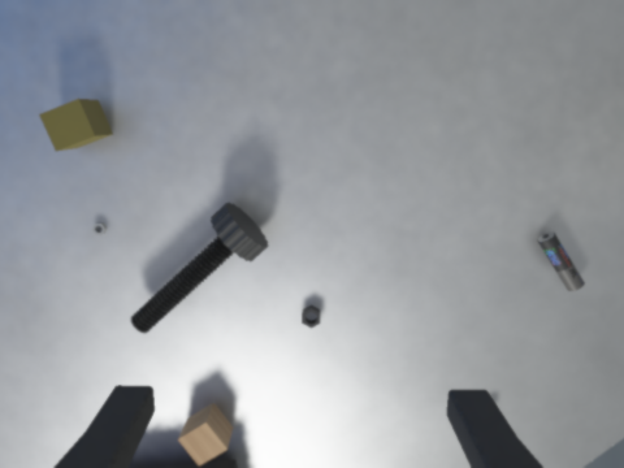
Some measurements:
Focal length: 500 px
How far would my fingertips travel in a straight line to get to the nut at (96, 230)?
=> 357 mm
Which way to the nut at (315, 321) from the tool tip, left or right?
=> Right
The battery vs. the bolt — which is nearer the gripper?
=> The bolt
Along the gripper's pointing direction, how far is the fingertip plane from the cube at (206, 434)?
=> 276 mm
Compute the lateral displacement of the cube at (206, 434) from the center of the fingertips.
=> 81 mm to the left
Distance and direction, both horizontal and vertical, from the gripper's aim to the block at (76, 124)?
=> 168 mm to the left; 49 mm up
